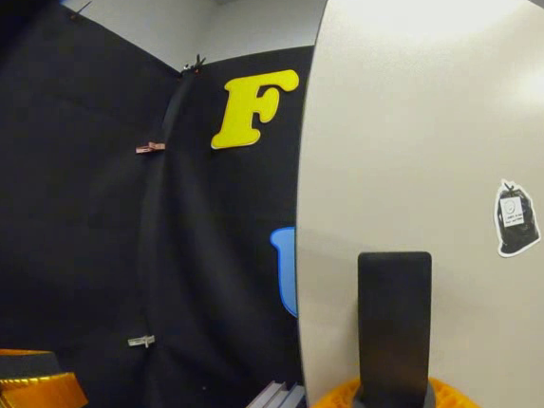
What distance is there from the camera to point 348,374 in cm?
12.6

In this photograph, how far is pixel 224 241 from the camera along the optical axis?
2.534ft

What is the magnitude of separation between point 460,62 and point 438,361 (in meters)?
0.20

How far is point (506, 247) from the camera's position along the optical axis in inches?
4.58

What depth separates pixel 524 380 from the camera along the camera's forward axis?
9.8 cm

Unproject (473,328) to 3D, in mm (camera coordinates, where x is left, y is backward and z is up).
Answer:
(-96, -114, -71)

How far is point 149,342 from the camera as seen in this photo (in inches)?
29.72

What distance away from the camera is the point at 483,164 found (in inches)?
4.97

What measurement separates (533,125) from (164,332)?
3.144 ft

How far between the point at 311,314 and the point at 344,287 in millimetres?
22

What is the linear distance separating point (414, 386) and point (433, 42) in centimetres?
21.3

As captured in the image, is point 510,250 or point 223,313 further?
point 223,313

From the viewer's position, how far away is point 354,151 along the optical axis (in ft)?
0.47

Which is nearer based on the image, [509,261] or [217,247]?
[509,261]

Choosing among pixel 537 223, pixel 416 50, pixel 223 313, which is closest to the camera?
pixel 537 223

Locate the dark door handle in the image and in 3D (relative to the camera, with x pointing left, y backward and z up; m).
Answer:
[394,322], at (-0.044, -0.100, -0.051)

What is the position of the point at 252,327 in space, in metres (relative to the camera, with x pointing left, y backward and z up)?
(0.069, -0.701, -0.336)

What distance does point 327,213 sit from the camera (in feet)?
0.47
